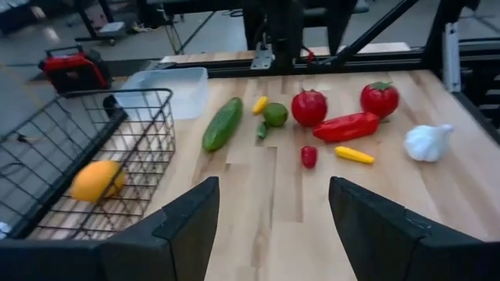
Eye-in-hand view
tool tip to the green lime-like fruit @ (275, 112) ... 39.4 cm
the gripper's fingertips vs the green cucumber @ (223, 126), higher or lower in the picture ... lower
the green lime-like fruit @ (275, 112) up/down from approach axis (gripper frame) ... down by 5.7 cm
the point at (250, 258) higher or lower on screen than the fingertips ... lower
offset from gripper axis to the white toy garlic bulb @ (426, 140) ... right by 25.6 cm / down by 7.2 cm
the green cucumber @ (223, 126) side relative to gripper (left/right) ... left
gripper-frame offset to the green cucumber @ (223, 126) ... left by 6.7 cm / down by 7.9 cm / forward by 36.8 cm
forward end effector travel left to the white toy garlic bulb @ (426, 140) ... 26.8 cm
